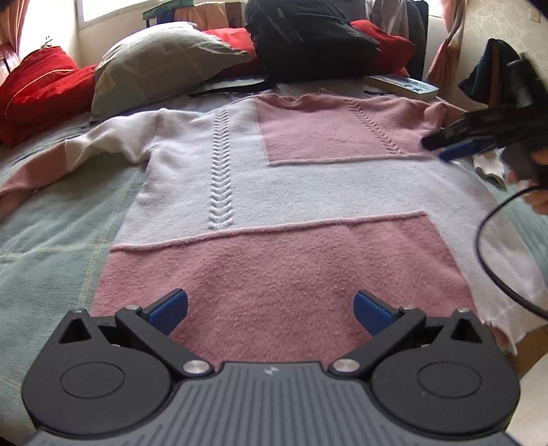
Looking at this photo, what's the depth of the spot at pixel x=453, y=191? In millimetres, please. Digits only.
245
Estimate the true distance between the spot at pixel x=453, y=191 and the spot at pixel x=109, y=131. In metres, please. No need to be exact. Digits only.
0.45
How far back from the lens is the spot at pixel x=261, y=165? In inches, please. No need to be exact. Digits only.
11
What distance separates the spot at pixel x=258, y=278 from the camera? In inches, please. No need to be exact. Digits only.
7
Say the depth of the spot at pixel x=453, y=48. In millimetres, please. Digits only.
1174
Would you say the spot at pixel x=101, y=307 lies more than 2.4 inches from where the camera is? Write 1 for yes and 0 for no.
1
